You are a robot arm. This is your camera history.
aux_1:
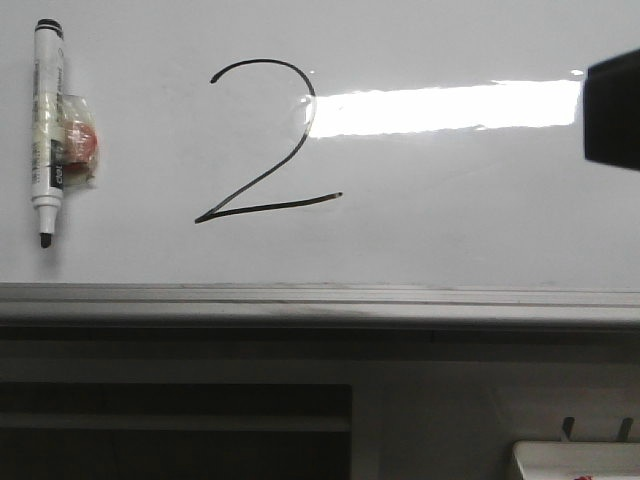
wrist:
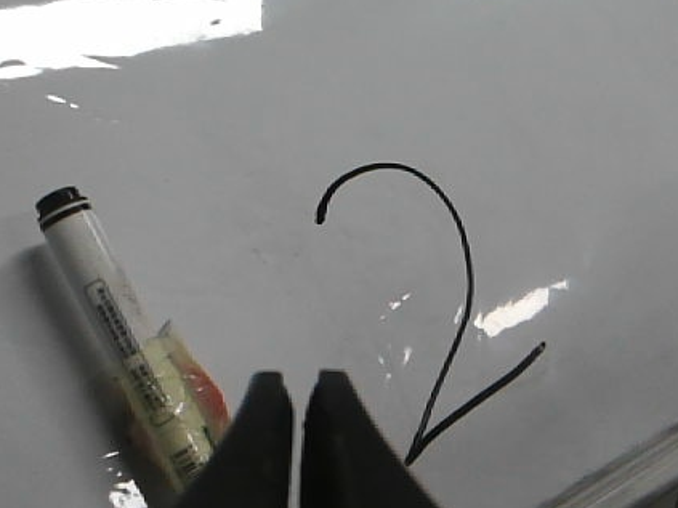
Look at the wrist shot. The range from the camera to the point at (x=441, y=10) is 334 millimetres.
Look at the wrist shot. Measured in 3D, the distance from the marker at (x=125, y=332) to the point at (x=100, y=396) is 26 millimetres.
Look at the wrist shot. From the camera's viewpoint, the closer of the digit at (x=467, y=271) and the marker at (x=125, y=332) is the marker.
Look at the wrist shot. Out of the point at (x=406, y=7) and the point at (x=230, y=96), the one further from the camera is the point at (x=406, y=7).
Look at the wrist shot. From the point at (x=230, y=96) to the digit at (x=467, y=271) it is 111 millimetres.
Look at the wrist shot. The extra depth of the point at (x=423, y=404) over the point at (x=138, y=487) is 52 millimetres.
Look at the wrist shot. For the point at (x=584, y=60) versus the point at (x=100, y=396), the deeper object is the point at (x=584, y=60).
